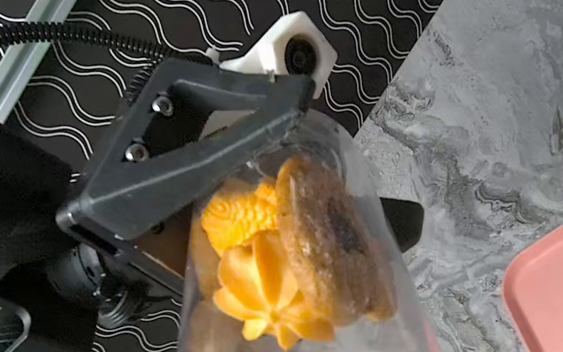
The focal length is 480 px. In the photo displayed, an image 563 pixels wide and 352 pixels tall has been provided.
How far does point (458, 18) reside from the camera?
64.8cm

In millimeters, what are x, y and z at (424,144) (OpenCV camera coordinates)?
(179, -36, 582)

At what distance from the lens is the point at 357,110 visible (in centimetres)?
77.4

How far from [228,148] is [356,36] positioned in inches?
24.99

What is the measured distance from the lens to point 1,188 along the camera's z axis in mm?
228

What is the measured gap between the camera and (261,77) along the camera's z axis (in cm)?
16.0

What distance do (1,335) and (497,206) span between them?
0.412m

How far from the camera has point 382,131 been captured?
0.663m

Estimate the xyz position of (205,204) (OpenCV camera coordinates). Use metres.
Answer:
(-0.022, 0.008, 0.146)

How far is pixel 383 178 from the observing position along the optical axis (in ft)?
2.005

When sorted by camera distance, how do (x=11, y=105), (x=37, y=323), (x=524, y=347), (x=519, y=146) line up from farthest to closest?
(x=11, y=105) > (x=519, y=146) > (x=524, y=347) > (x=37, y=323)

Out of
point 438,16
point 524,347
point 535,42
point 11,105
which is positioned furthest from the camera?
point 438,16

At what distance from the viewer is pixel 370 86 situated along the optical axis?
771 mm

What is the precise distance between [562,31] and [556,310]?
29.3 cm

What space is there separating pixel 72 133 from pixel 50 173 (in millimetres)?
416

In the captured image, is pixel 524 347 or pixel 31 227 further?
pixel 524 347

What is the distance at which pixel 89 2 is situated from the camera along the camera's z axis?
23.58 inches

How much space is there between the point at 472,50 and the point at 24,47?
51.4 cm

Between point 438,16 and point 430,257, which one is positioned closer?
point 430,257

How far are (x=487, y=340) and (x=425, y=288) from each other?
92 mm

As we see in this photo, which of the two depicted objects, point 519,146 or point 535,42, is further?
point 535,42

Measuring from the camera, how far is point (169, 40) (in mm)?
645

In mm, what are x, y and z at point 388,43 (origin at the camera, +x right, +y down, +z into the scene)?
(173, -194, 762)
